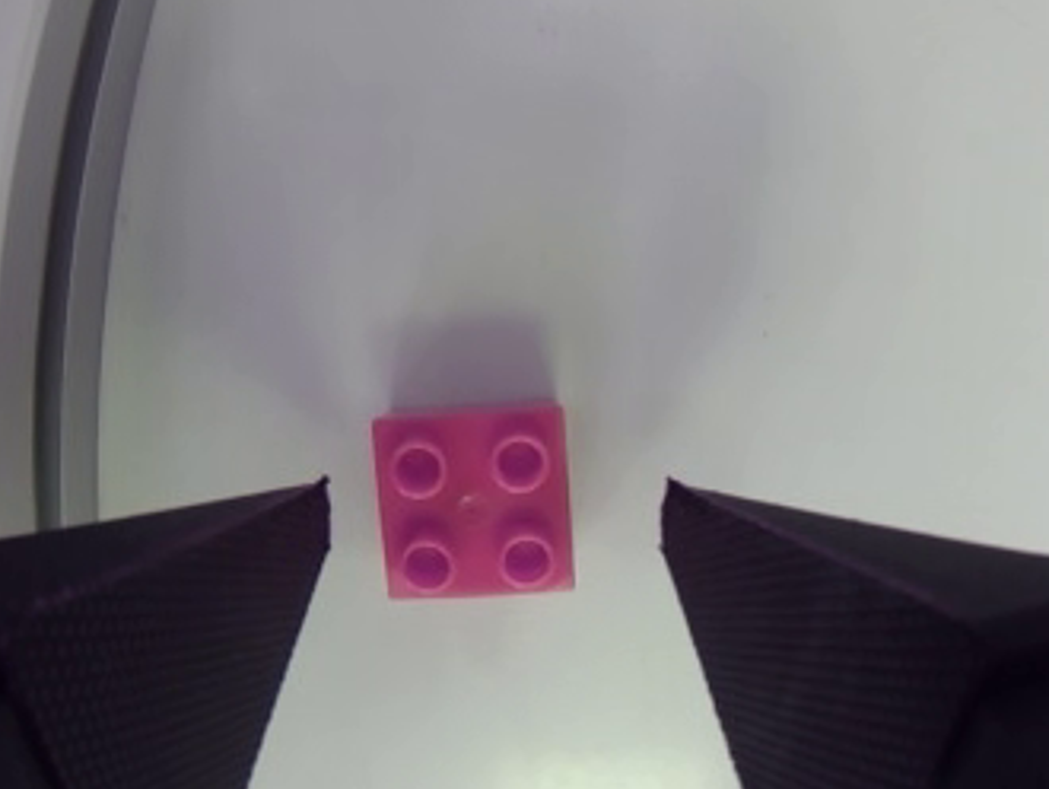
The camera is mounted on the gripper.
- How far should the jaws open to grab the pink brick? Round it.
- roughly 3cm
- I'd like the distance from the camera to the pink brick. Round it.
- roughly 11cm
